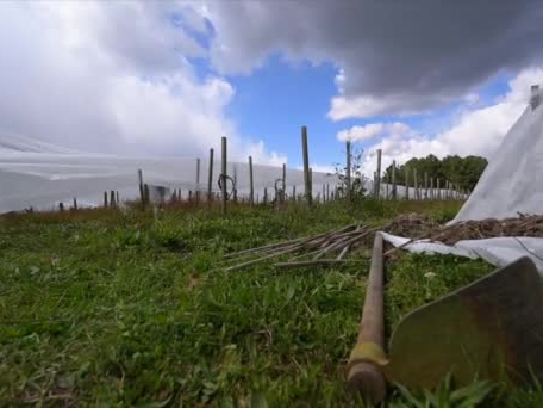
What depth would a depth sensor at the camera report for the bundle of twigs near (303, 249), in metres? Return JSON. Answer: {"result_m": 1.90}
